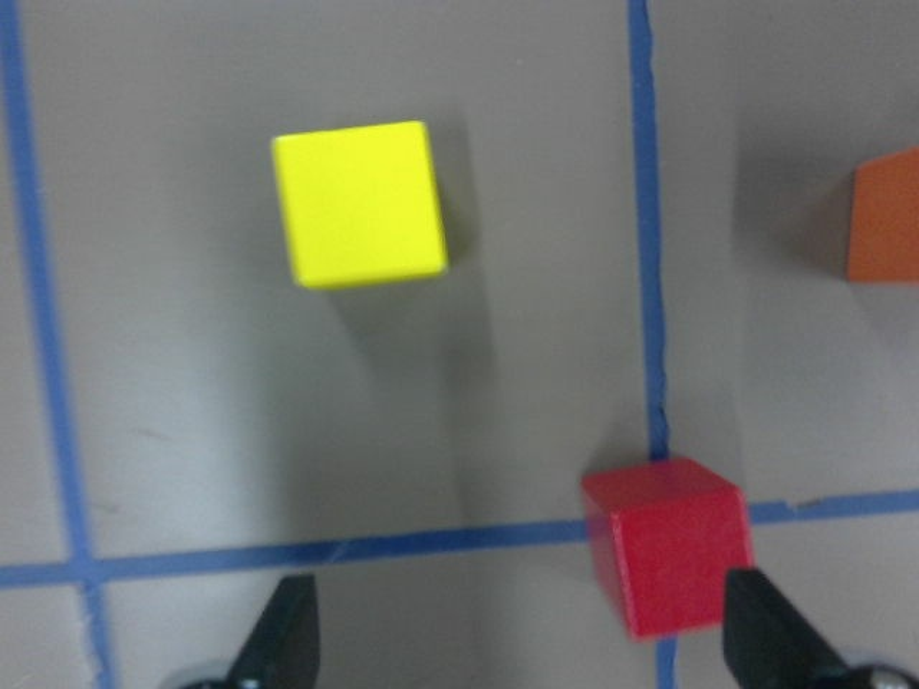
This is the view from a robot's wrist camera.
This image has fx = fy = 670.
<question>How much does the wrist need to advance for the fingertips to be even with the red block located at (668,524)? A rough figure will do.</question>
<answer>It's 7 centimetres.</answer>
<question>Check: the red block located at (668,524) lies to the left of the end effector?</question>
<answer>no</answer>
